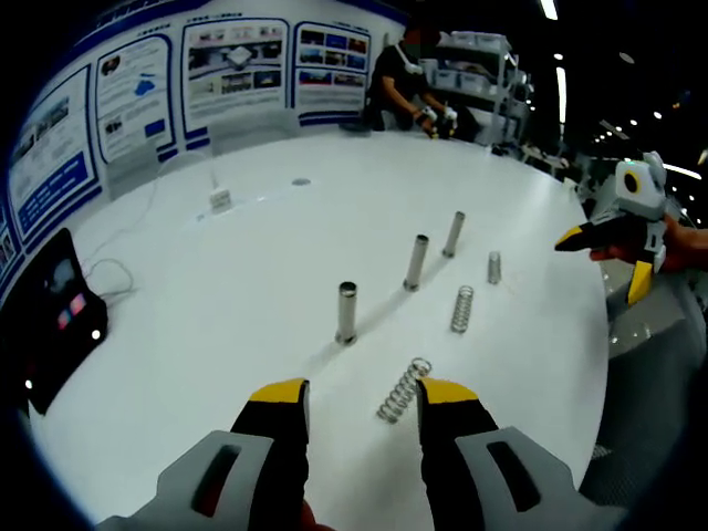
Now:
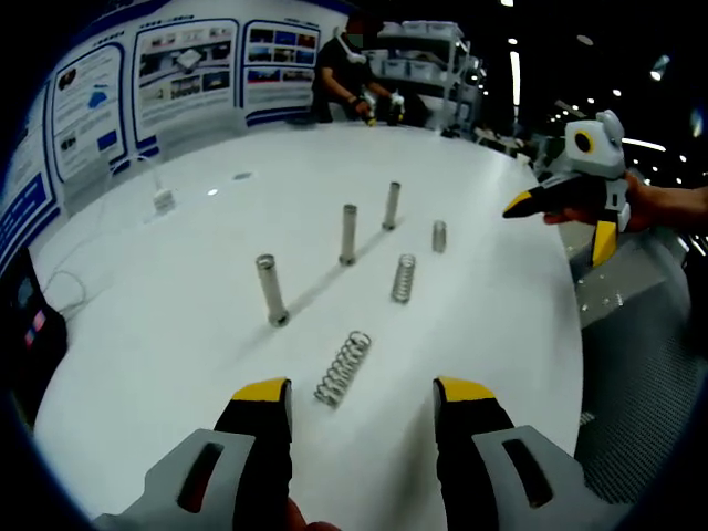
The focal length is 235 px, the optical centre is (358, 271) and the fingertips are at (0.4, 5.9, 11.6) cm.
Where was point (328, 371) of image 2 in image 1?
[391, 393]
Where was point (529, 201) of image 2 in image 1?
[579, 236]
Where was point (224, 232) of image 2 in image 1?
[286, 242]
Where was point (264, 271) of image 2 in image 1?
[345, 298]
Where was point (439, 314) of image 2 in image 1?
[490, 345]
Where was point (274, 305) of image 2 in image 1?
[345, 327]
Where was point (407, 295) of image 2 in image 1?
[464, 326]
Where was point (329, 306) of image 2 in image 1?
[393, 331]
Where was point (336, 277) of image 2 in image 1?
[401, 301]
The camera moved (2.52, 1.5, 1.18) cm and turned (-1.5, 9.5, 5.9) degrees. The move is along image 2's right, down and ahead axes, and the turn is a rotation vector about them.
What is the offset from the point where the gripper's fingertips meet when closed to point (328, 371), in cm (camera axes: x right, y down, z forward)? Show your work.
In image 1: (391, 393)
Lens distortion: too large to triangulate
Depth by eye ≈ 13.4 cm
Right of the camera ≈ -1.9 cm
Down from the camera ≈ 6.1 cm
Offset = (right, down, depth) - fingertips = (-1.9, 6.1, 13.4) - (0.4, 5.9, 11.6) = (-2.3, 0.2, 1.8) cm
Between the fingers? no
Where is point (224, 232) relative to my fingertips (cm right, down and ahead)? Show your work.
In image 1: (286, 242)
Lens distortion: too large to triangulate
Depth by eye ≈ 24.8 cm
Right of the camera ≈ -16.3 cm
Down from the camera ≈ -4.7 cm
Offset = (right, down, depth) - fingertips = (-16.3, -4.7, 24.8) - (0.4, 5.9, 11.6) = (-16.7, -10.6, 13.2) cm
Between the fingers? no
